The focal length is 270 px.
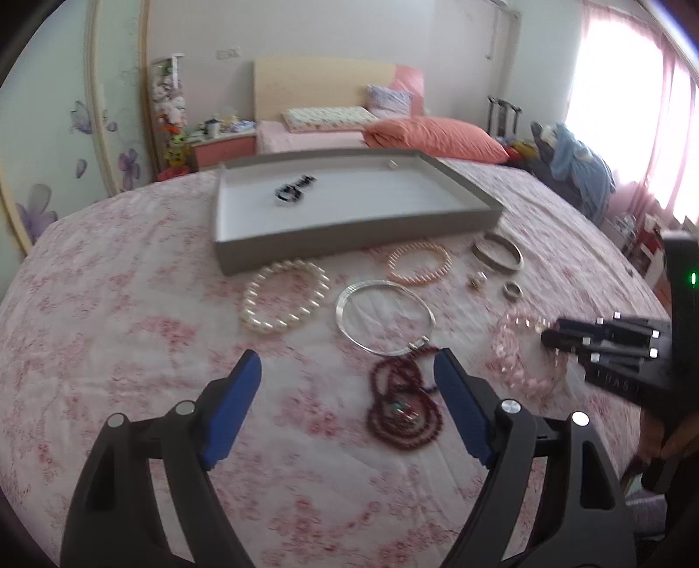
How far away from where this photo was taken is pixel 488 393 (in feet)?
0.252

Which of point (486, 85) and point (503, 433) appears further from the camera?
point (486, 85)

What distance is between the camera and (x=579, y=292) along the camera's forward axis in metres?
0.238

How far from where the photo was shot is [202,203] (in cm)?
29.6

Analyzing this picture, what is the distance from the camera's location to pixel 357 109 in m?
1.817

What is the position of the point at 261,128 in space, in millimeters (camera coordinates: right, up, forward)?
(-627, 1123, 1614)

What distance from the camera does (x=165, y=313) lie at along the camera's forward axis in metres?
0.176

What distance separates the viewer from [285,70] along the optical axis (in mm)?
1511

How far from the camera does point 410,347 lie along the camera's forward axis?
17.6 centimetres

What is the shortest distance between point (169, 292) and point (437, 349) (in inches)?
8.58

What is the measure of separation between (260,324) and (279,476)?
100 mm

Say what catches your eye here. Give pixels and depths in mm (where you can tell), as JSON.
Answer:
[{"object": "dark red bead string", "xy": [403, 408]}, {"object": "orange quilt", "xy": [432, 140], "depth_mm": 1101}, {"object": "peach bead bracelet", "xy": [419, 261]}, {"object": "black bead bracelet", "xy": [293, 194]}, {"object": "silver bangle", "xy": [385, 316]}, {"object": "white pearl bracelet", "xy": [284, 301]}]

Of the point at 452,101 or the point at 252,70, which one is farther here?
the point at 452,101

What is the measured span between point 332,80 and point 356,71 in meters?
0.221

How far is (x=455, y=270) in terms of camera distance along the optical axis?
0.791ft

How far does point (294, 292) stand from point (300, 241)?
4.2 cm

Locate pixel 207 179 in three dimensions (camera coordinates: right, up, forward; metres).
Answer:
(-0.218, 0.163, 0.351)

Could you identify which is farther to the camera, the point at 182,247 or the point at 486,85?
the point at 486,85
